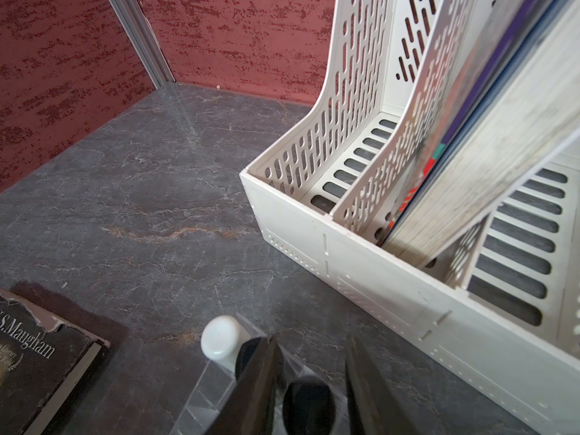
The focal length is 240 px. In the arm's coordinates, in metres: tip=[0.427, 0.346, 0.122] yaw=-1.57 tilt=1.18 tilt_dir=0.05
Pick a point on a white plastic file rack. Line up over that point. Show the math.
White plastic file rack: at (535, 367)
Going straight down, the gripper lands at: (326, 392)
Error right in the picture ≈ 0.102 m
Error up in the picture ≈ 0.001 m
Picture right, in the arm's axes = (cos(yaw), sin(yaw)) = (cos(-1.57), sin(-1.57)) = (0.001, -1.000)
Picture up, in the arm's axes = (-sin(yaw), cos(yaw)) = (1.000, 0.001)
Move = error right × picture right + error up × picture up = 0.102 × (0.001, -1.000) + 0.001 × (1.000, 0.001) = (0.001, -0.102) m
Target = tip + move = (0.427, 0.346) + (0.001, -0.102) = (0.428, 0.244) m
Distance to move = √(0.001² + (-0.102)²) = 0.102 m
Lined up before the move (within 0.02 m)? 0.102 ≥ 0.02, so no
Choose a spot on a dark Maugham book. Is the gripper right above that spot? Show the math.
Dark Maugham book: at (30, 354)
Going straight down, the gripper lands at: (326, 392)
Error right in the picture ≈ -0.229 m
Error up in the picture ≈ 0.020 m
Picture right, in the arm's axes = (cos(yaw), sin(yaw)) = (cos(-1.57), sin(-1.57)) = (0.001, -1.000)
Picture up, in the arm's axes = (-sin(yaw), cos(yaw)) = (1.000, 0.001)
Move = error right × picture right + error up × picture up = -0.229 × (0.001, -1.000) + 0.020 × (1.000, 0.001) = (0.020, 0.229) m
Target = tip + move = (0.427, 0.346) + (0.020, 0.229) = (0.447, 0.575) m
Distance to move = √(0.020² + 0.229²) = 0.230 m
Lined up (within 0.02 m)? 0.230 ≥ 0.02, so no
